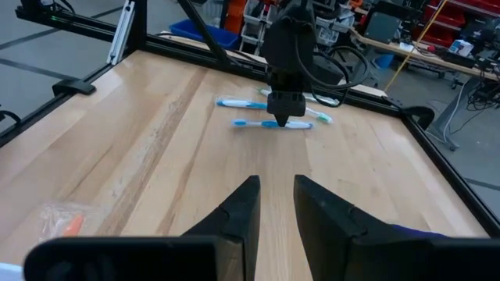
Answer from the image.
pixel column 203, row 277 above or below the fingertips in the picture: below
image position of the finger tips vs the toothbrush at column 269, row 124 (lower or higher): lower
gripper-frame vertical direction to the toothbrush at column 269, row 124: down
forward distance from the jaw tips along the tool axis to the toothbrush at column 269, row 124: 381 mm
